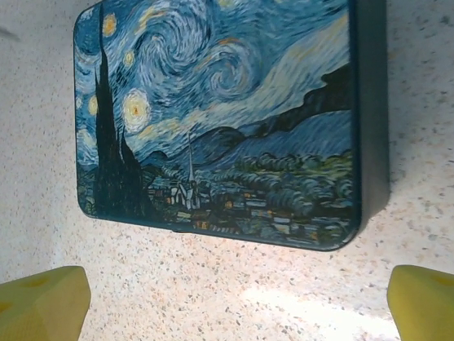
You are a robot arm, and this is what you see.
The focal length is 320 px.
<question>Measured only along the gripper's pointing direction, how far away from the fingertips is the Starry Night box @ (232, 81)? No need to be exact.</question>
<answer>7 centimetres</answer>
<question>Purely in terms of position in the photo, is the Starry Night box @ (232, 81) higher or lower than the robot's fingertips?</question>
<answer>higher</answer>
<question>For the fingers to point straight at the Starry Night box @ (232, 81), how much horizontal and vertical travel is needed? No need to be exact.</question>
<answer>left: 0 centimetres, up: 4 centimetres</answer>
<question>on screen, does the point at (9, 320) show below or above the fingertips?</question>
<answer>below</answer>
